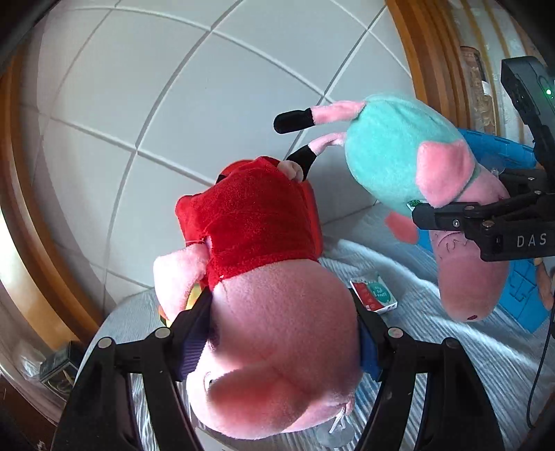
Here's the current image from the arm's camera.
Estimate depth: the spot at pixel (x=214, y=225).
~0.105 metres

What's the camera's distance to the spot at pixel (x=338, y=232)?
~0.681 metres

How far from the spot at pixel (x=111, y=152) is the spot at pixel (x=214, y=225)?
~0.612 metres

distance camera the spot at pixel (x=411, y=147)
~0.103 metres

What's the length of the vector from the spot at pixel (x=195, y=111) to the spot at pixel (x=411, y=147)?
~0.573 metres

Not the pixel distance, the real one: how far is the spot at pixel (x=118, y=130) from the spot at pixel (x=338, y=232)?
~0.762 metres

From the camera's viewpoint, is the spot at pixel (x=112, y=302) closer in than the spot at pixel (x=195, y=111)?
No

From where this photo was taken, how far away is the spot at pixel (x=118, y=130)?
~0.430 metres

